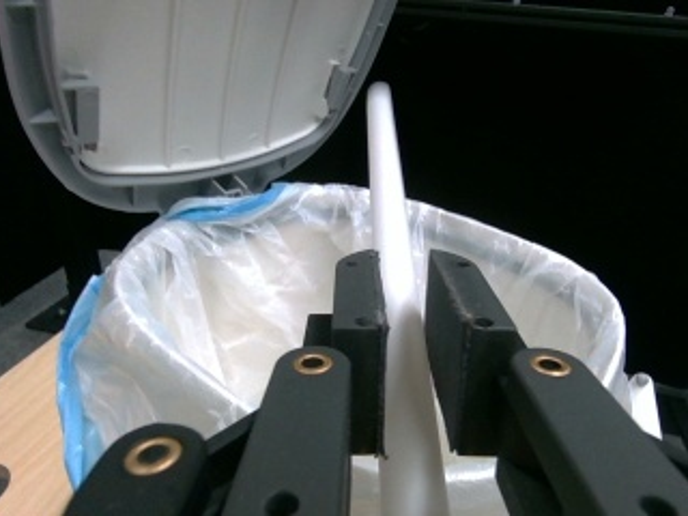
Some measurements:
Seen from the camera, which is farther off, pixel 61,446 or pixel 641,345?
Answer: pixel 641,345
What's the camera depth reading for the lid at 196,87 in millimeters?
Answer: 227 millimetres
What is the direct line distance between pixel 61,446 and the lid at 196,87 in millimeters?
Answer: 350 millimetres
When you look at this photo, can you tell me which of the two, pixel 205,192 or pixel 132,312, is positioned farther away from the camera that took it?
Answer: pixel 205,192
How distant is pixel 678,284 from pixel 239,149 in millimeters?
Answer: 1211 millimetres
